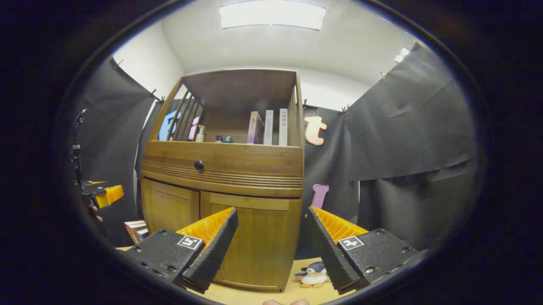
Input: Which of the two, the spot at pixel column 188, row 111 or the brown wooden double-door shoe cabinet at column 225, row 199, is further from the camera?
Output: spot at pixel column 188, row 111
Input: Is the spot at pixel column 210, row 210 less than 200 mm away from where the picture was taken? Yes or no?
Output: No
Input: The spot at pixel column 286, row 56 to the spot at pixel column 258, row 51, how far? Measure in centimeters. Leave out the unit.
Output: 43.1
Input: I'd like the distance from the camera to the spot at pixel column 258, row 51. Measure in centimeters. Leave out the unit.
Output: 144.1
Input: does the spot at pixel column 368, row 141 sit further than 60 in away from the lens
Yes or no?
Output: No
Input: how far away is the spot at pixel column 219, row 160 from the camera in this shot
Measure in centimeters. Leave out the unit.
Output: 34.4
